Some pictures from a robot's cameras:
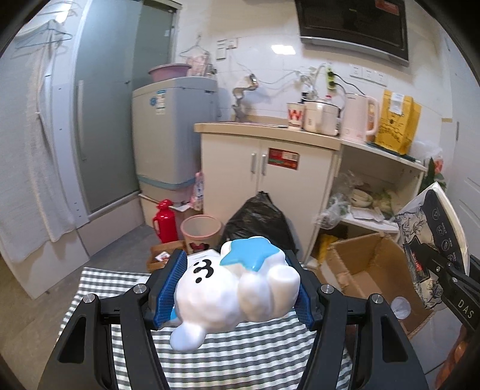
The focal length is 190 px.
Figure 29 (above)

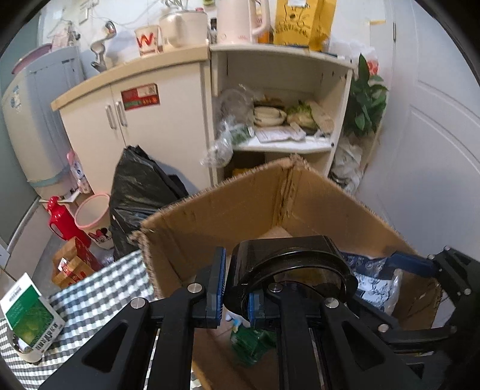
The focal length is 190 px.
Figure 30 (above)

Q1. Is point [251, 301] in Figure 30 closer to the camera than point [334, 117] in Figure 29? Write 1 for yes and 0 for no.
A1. 1

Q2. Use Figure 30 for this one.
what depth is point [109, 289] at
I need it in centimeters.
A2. approximately 21cm

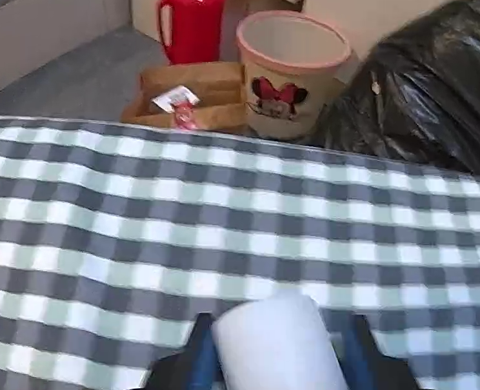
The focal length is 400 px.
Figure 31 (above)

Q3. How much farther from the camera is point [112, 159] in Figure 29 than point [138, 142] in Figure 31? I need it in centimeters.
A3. 88cm

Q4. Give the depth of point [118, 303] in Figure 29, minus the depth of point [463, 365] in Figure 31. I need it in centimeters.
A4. -6cm

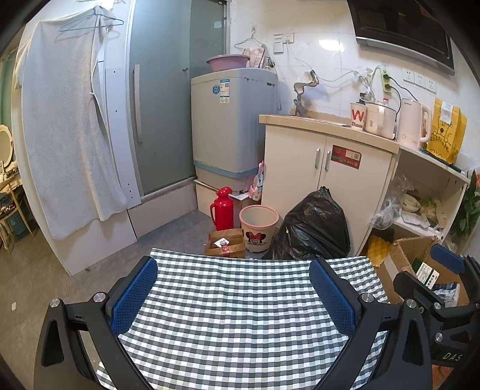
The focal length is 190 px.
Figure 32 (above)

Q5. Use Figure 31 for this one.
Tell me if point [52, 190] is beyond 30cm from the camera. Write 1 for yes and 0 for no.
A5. 0

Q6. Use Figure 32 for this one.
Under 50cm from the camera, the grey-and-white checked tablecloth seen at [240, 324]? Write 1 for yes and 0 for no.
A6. 1

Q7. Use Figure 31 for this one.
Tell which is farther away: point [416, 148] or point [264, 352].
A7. point [416, 148]

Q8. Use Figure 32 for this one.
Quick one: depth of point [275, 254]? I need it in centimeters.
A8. approximately 92cm

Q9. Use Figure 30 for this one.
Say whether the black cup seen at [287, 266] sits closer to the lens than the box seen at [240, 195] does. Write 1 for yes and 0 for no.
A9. 1

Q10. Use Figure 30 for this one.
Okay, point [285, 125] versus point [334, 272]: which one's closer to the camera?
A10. point [334, 272]

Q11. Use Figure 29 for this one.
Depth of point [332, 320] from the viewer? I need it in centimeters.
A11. approximately 5cm

